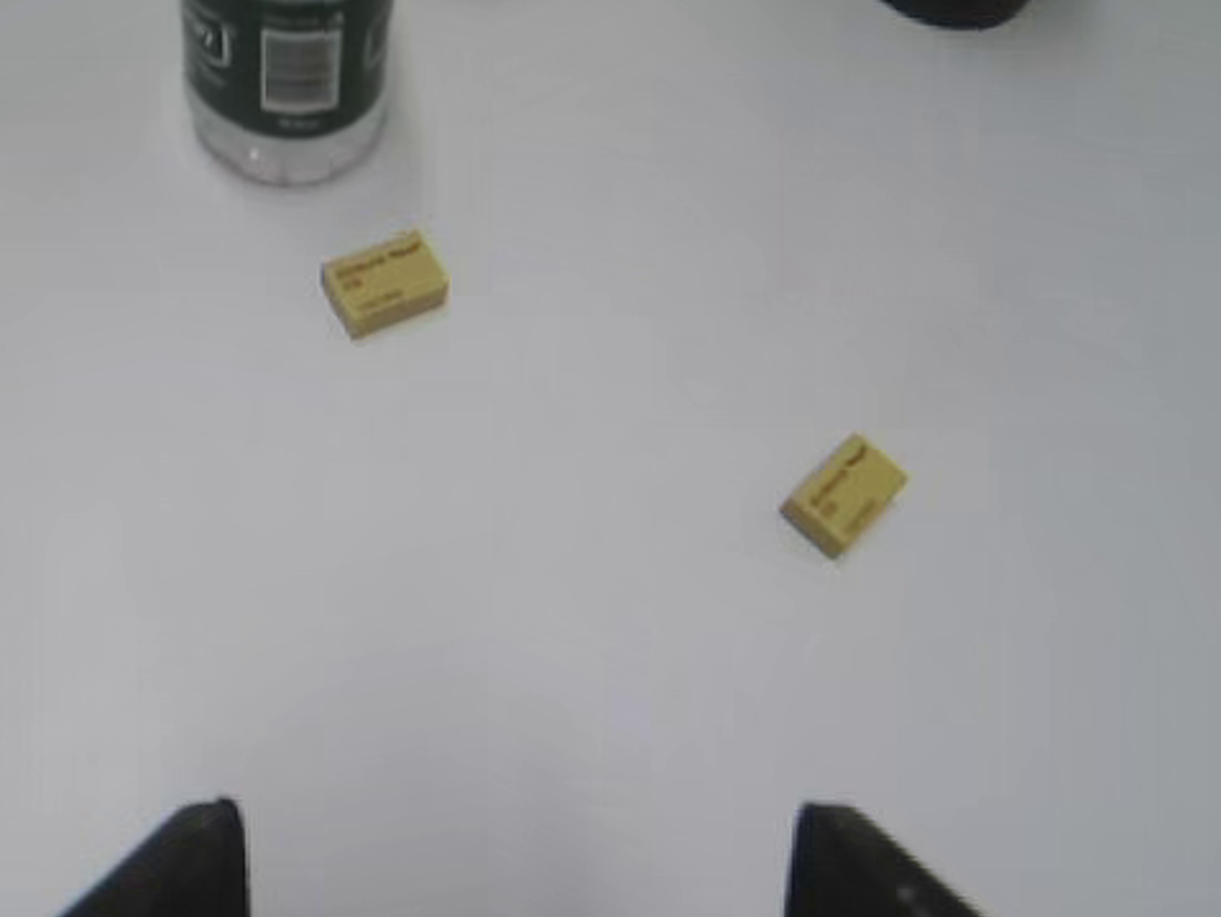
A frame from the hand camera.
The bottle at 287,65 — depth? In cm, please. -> About 32.5 cm from the camera.
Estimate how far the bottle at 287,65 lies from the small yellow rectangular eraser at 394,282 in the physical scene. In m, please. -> Looks like 0.064 m.
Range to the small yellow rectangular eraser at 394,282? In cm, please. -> About 36.0 cm.
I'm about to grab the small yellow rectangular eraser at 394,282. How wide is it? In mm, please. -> About 22 mm, judging by the image.
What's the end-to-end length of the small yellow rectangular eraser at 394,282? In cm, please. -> close to 3.3 cm
